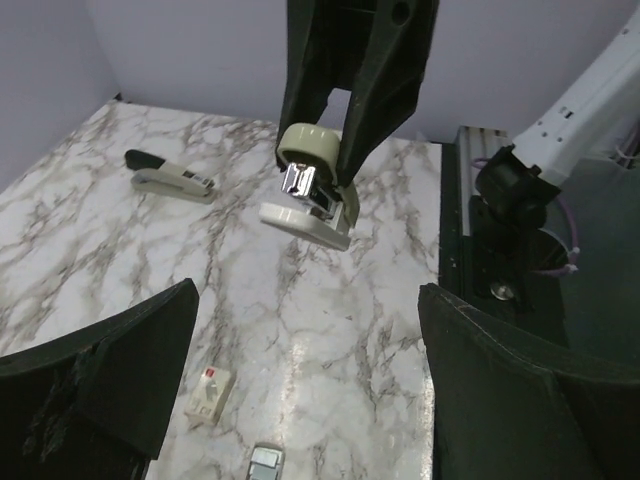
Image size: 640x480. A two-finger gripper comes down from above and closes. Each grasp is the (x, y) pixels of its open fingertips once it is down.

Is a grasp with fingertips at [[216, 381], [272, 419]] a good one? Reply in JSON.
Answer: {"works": false, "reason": "finger_hits_object"}

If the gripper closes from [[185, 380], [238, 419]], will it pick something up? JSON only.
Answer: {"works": true}

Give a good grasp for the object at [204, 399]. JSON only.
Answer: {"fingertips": [[188, 389], [235, 403]]}

